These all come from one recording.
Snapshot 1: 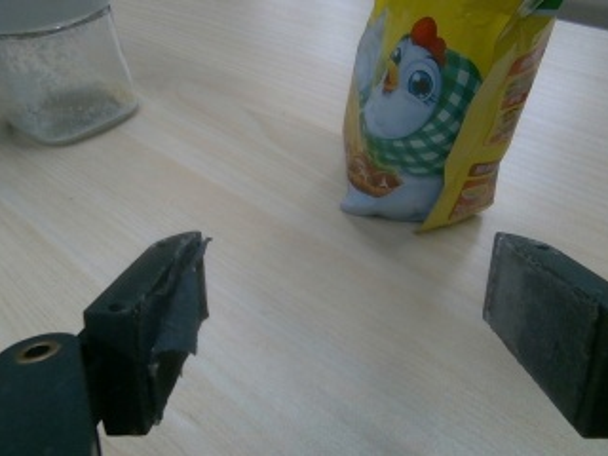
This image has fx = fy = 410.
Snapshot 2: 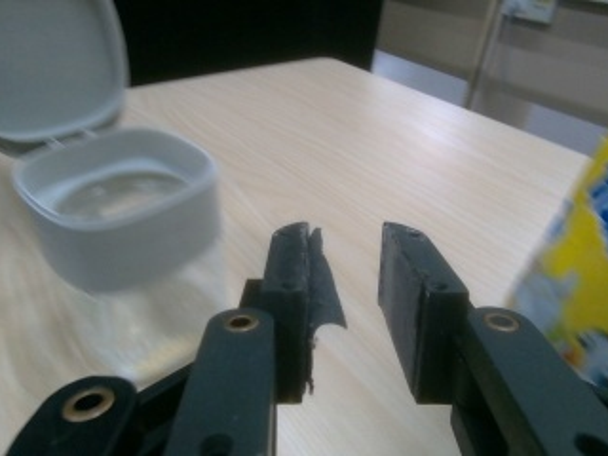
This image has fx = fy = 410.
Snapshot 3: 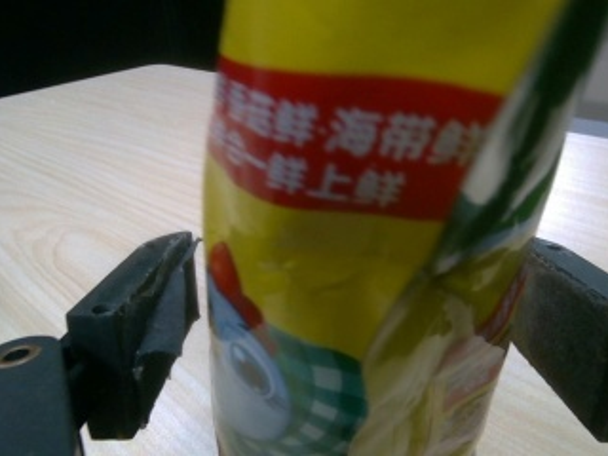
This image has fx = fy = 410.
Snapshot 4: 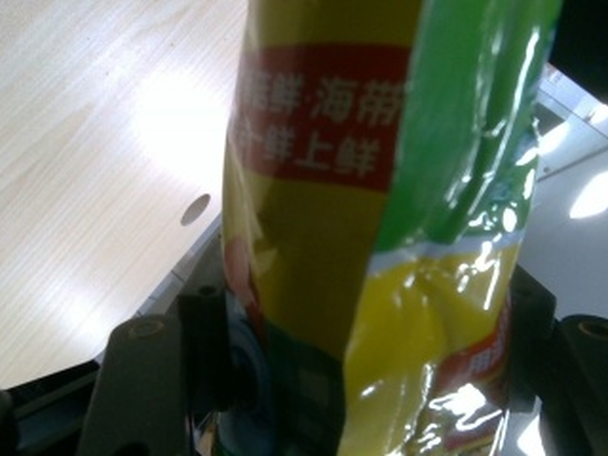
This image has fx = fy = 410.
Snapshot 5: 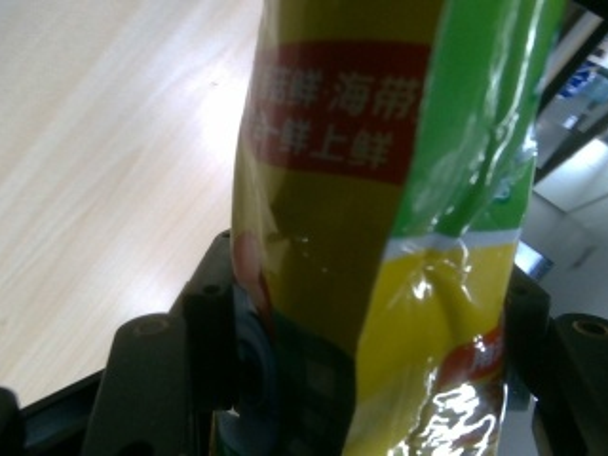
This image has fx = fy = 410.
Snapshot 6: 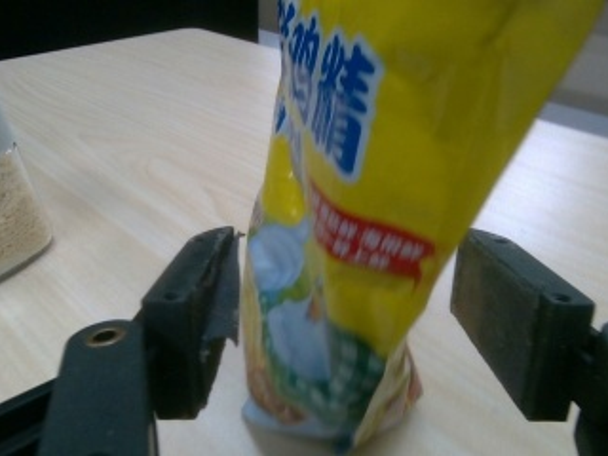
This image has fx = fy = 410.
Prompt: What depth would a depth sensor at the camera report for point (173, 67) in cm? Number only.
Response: 54

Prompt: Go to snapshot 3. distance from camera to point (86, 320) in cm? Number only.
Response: 6

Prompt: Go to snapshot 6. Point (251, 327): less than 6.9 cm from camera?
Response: No

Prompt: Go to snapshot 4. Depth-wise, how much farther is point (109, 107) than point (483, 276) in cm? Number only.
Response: 22

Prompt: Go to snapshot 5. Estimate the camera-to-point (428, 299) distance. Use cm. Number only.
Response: 6

